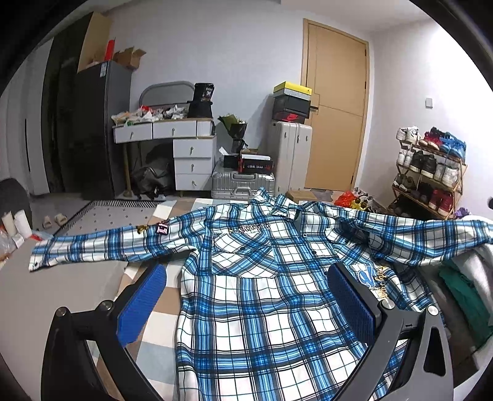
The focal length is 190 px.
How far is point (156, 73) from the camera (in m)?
1.389
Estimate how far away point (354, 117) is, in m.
1.778
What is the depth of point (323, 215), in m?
0.506
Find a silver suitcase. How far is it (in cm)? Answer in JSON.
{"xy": [230, 184], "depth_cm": 131.6}
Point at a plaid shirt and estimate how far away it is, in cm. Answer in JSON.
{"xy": [262, 330], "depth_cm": 24.7}
